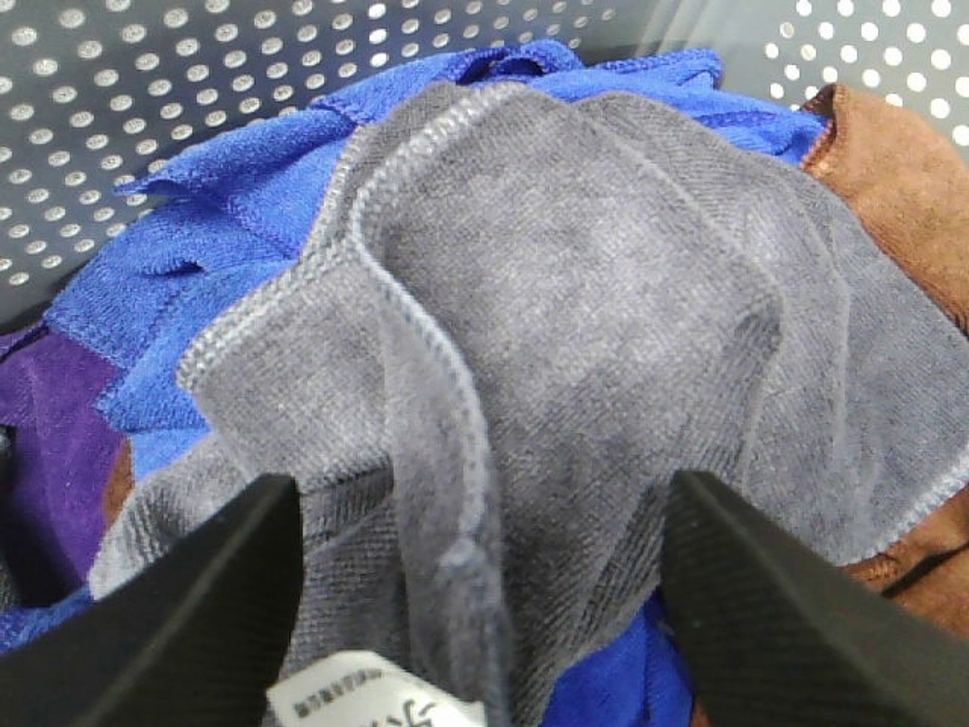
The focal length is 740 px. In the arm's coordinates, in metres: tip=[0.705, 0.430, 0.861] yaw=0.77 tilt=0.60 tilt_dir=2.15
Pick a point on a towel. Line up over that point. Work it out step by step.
Towel: at (606, 303)
Going straight down, the gripper lands at: (481, 526)
Error right in the picture ~ 0.027 m
Error up in the picture ~ 0.042 m
Picture right, in the arm's axes = (cos(yaw), sin(yaw)) = (cos(0.77), sin(0.77)) = (0.718, 0.696)
Picture up, in the arm's axes = (-sin(yaw), cos(yaw)) = (-0.696, 0.718)
Move = error right * picture right + error up * picture up = 0.027 * (0.718, 0.696) + 0.042 * (-0.696, 0.718) = (-0.010, 0.049) m
New position = tip + move = (0.705, 0.430) + (-0.010, 0.049) = (0.695, 0.479) m
Distance to move = sqrt((-0.010)**2 + 0.049**2) = 0.050 m
Already lined up (within 0.02 m)? 0.050 >= 0.02, so no
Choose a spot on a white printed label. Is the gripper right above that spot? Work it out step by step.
White printed label: at (365, 698)
Going straight down, the gripper lands at: (481, 526)
Error right in the picture ~ -0.017 m
Error up in the picture ~ -0.024 m
Picture right, in the arm's axes = (cos(yaw), sin(yaw)) = (cos(0.77), sin(0.77)) = (0.718, 0.696)
Picture up, in the arm's axes = (-sin(yaw), cos(yaw)) = (-0.696, 0.718)
Move = error right * picture right + error up * picture up = -0.017 * (0.718, 0.696) + (-0.024) * (-0.696, 0.718) = (0.004, -0.029) m
New position = tip + move = (0.705, 0.430) + (0.004, -0.029) = (0.709, 0.401) m
Distance to move = sqrt(0.004**2 + (-0.029)**2) = 0.029 m
Lined up (within 0.02 m)? 0.029 >= 0.02, so no
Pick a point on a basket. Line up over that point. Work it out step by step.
Basket: at (153, 91)
Going straight down, the gripper lands at: (481, 526)
Error right in the picture ~ -0.077 m
Error up in the picture ~ 0.105 m
Picture right, in the arm's axes = (cos(yaw), sin(yaw)) = (cos(0.77), sin(0.77)) = (0.718, 0.696)
Picture up, in the arm's axes = (-sin(yaw), cos(yaw)) = (-0.696, 0.718)
Move = error right * picture right + error up * picture up = -0.077 * (0.718, 0.696) + 0.105 * (-0.696, 0.718) = (-0.128, 0.022) m
New position = tip + move = (0.705, 0.430) + (-0.128, 0.022) = (0.577, 0.452) m
Distance to move = sqrt((-0.128)**2 + 0.022**2) = 0.130 m
Already lined up (within 0.02 m)? 0.130 >= 0.02, so no
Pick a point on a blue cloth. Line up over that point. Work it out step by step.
Blue cloth: at (229, 182)
Going straight down, the gripper lands at: (481, 526)
Error right in the picture ~ -0.061 m
Error up in the picture ~ 0.092 m
Picture right, in the arm's axes = (cos(yaw), sin(yaw)) = (cos(0.77), sin(0.77)) = (0.718, 0.696)
Picture up, in the arm's axes = (-sin(yaw), cos(yaw)) = (-0.696, 0.718)
Move = error right * picture right + error up * picture up = -0.061 * (0.718, 0.696) + 0.092 * (-0.696, 0.718) = (-0.108, 0.024) m
New position = tip + move = (0.705, 0.430) + (-0.108, 0.024) = (0.597, 0.454) m
Distance to move = sqrt((-0.108)**2 + 0.024**2) = 0.111 m
Already lined up (within 0.02 m)? 0.111 >= 0.02, so no
